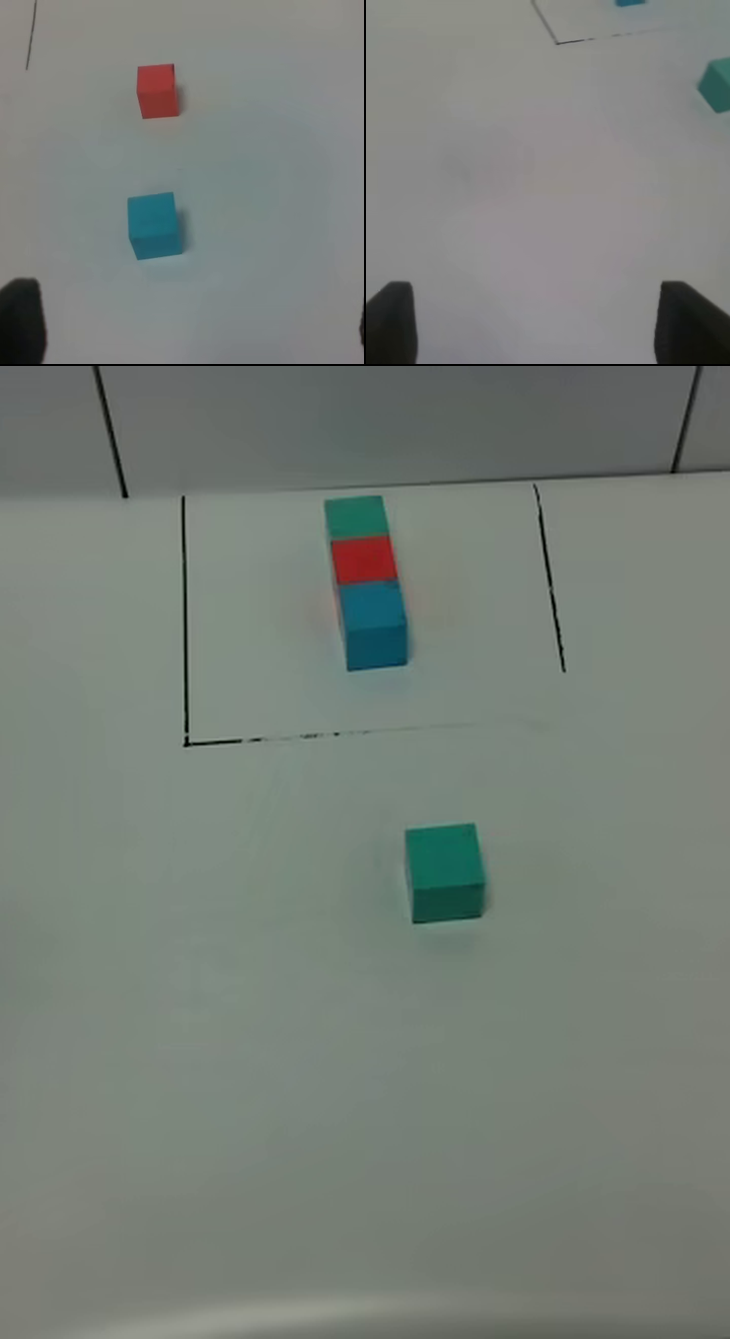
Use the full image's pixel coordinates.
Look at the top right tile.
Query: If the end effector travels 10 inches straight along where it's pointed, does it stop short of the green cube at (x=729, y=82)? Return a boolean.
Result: True
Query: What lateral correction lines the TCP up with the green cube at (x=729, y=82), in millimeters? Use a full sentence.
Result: To line the gripper up with the green cube at (x=729, y=82), it needs to move 225 millimeters to the right.
